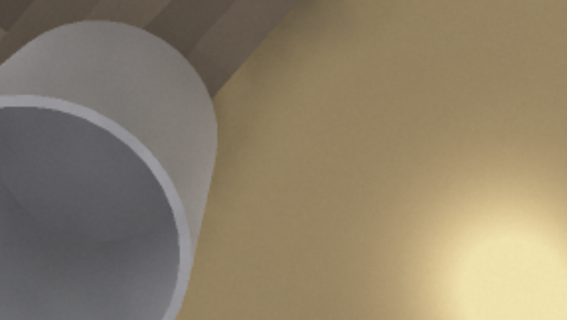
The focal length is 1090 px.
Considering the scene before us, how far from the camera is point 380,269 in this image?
417 millimetres

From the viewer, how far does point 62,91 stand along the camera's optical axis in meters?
0.286

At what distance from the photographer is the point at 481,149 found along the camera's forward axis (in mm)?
403

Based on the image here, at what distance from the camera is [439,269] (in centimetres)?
41.7

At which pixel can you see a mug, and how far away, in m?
[38,208], 0.404 m

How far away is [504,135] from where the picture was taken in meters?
0.402

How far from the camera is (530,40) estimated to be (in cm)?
39.2

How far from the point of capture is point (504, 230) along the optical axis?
413mm

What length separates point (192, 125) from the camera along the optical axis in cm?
34.3

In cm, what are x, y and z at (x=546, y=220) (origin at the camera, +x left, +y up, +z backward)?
(-9.8, -2.2, -41.1)

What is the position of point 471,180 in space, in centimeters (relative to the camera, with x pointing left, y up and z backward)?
(-6.9, -0.8, -40.7)
